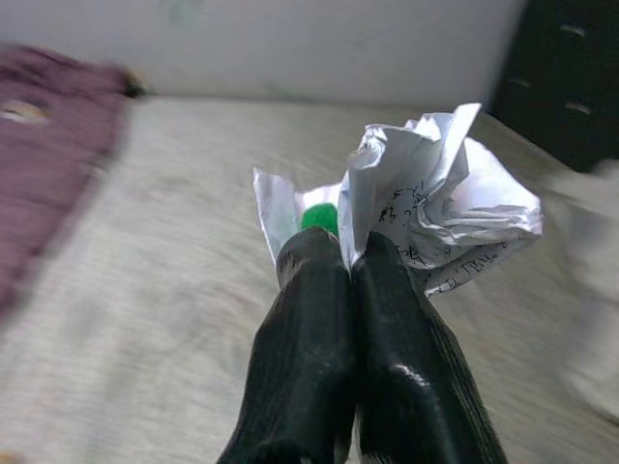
pixel (178, 418) camera depth - 45.1 cm.
d(pixel (213, 304), the crumpled paper @ (440, 207)) - 53.4 cm.
closer one (pixel (186, 304), pixel (231, 217)) - Pixel (186, 304).
the crumpled paper @ (440, 207) vs pixel (52, 221) farther - Pixel (52, 221).
pixel (186, 304) to pixel (178, 418) straight line - 17.5 cm.
